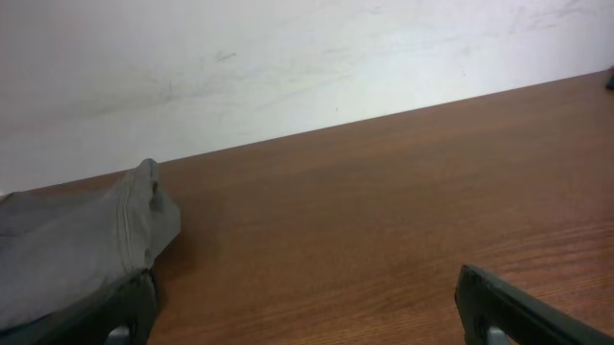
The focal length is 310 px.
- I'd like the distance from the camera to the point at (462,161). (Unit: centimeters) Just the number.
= 44.5
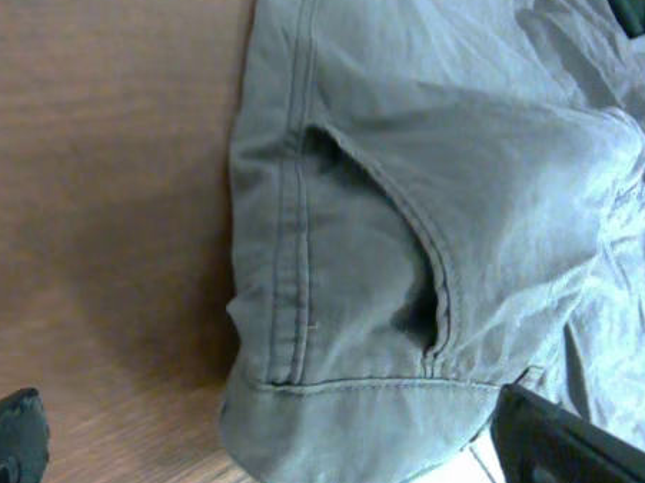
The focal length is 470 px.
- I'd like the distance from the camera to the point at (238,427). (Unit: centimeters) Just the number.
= 13.3
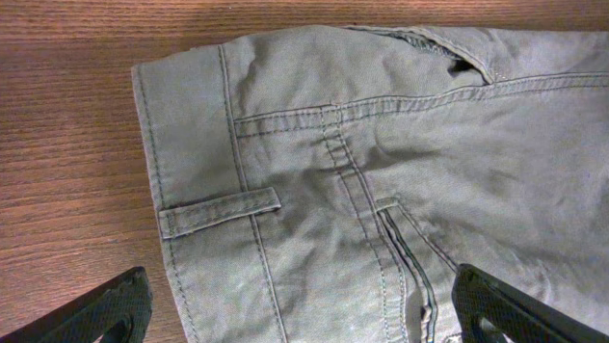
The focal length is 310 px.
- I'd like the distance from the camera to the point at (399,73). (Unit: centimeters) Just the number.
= 19.2
